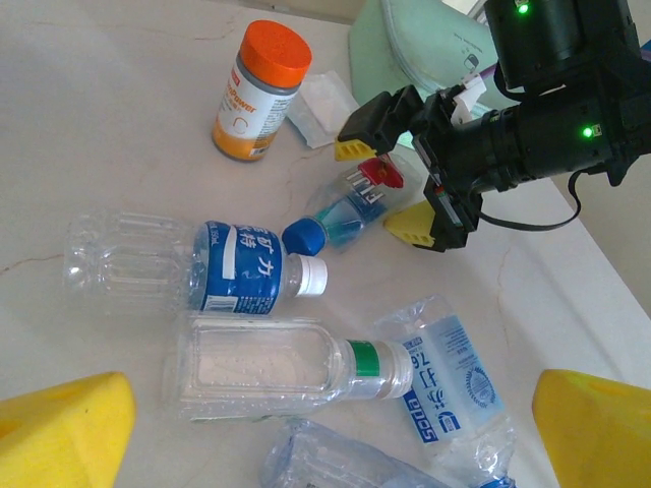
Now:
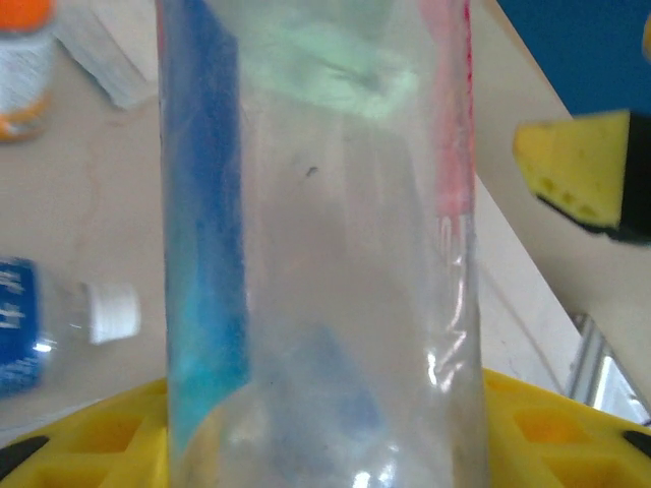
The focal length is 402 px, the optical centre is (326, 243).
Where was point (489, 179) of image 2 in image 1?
[605, 245]
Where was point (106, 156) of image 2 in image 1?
[298, 177]
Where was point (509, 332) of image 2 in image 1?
hidden
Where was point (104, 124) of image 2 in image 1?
[298, 157]
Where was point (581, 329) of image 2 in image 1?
out of view
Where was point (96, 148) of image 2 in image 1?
[292, 172]
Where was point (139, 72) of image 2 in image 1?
[321, 126]
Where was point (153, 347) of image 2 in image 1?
[320, 311]
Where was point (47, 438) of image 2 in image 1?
on the gripper
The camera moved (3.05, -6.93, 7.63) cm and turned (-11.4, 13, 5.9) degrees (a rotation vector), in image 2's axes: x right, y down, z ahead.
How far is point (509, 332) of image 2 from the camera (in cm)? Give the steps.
Same point in image 1: hidden, so can't triangulate
Estimated depth ~ 47.8 cm
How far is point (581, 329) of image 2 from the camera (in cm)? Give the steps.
Same point in image 1: out of view, so can't triangulate
Estimated depth ~ 60.0 cm
